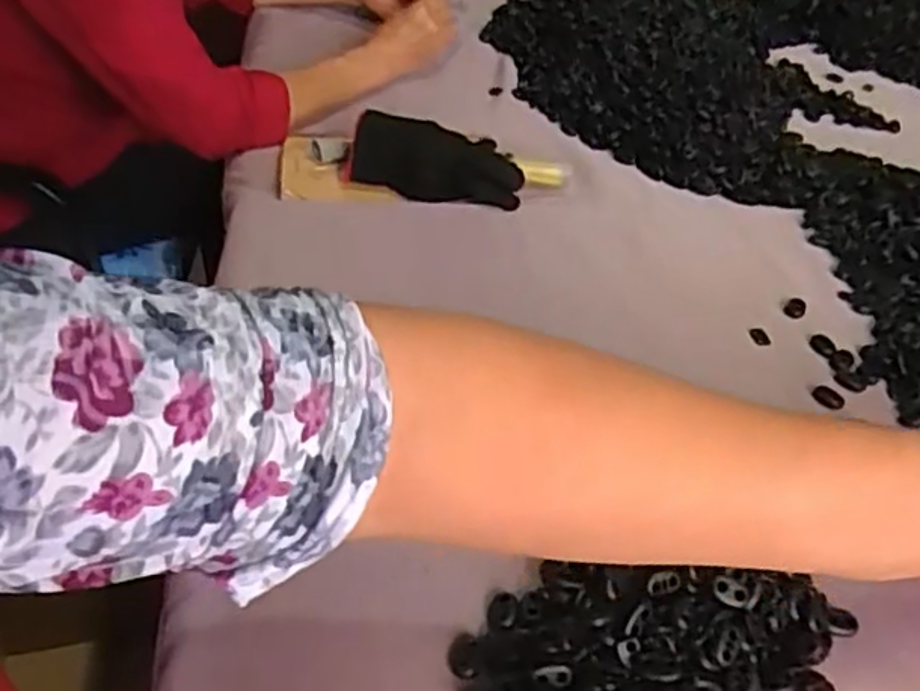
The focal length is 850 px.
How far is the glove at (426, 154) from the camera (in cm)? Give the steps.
Edges: (351, 146), (524, 181)
True span ≈ 15.9 cm
Span in the image = sqrt((524 - 351)^2 + (181 - 146)^2) = 177 px
Depth = focal length * true span / span in the image = 850 * 15.9 / 177 = 76.4 cm
